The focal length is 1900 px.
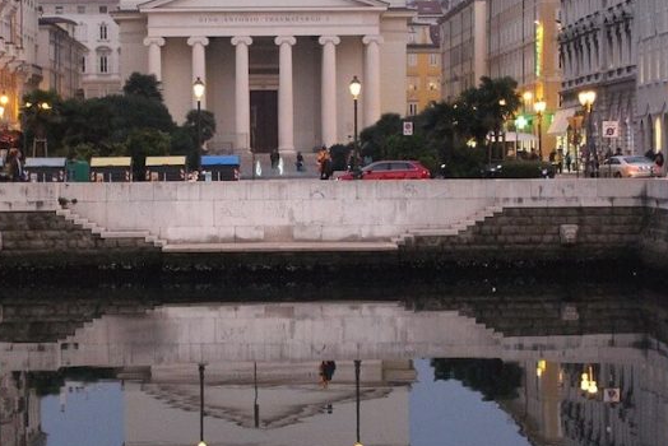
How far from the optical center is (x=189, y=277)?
4620 centimetres

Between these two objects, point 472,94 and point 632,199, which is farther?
point 472,94

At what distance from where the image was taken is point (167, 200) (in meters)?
47.0

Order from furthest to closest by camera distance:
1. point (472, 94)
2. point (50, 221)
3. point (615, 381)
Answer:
point (472, 94), point (50, 221), point (615, 381)

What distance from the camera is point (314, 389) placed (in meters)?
28.7

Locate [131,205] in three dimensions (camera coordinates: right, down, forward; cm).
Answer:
(-499, -42, 4683)

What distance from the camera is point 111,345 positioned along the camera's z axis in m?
33.9

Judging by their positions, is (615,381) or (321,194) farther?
(321,194)

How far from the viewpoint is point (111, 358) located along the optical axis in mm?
32199

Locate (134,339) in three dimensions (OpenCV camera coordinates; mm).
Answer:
(-3642, 2130, 34639)

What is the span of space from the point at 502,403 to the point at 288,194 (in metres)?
20.1

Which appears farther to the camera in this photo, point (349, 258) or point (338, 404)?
point (349, 258)

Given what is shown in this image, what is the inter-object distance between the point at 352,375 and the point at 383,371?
672 mm

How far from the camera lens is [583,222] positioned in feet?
154

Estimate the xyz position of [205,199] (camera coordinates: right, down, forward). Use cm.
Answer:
(-317, -58, 4701)

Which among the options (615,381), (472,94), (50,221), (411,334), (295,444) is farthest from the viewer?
(472,94)

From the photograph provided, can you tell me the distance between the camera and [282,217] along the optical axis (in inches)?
1861

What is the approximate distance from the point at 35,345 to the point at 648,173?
29.8 meters

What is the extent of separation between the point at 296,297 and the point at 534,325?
7453 millimetres

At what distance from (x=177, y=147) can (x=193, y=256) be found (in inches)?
1081

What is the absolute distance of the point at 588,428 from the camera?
25.3 metres

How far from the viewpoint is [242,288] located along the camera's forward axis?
44465 millimetres

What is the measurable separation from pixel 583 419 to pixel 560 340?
8.42 meters
